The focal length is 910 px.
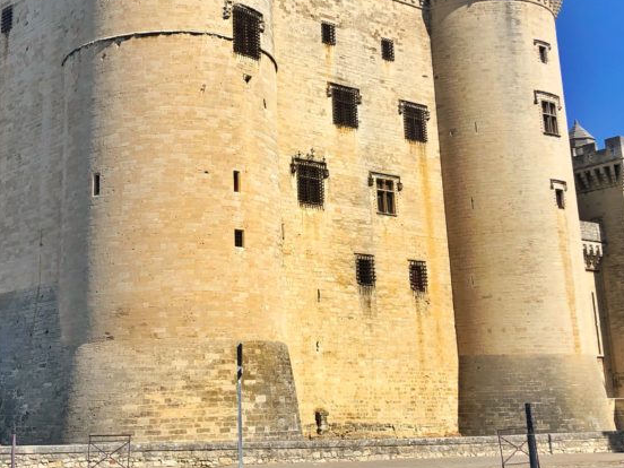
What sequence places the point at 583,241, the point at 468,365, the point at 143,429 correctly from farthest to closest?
the point at 583,241 → the point at 468,365 → the point at 143,429

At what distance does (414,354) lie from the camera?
32902 millimetres

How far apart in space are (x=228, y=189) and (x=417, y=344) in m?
11.0

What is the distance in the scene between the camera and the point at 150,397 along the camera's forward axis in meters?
23.1

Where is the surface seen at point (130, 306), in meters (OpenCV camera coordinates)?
(-4.81, 1.93, 24.06)

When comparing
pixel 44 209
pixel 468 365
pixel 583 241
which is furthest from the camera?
pixel 583 241

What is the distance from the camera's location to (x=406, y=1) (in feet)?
120

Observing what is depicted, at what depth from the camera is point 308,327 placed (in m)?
29.7

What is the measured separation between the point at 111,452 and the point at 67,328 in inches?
193

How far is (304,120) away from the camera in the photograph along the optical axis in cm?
3167

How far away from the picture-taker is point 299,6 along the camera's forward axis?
1286 inches

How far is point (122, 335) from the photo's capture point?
23897 mm

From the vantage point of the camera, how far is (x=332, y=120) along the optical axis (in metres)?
32.6

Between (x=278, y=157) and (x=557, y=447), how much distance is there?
12656mm

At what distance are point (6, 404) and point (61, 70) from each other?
10.6 m

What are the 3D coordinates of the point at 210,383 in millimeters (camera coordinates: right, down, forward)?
(-2622, 3844, 23680)

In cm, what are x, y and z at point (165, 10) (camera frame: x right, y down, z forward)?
(-430, -656, 2614)

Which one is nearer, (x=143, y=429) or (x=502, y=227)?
(x=143, y=429)

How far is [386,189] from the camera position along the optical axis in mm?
33737

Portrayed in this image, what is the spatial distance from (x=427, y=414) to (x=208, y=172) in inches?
503

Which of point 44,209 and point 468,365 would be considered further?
point 468,365

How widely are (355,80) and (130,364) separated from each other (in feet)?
49.5

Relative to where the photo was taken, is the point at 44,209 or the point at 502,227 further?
the point at 502,227
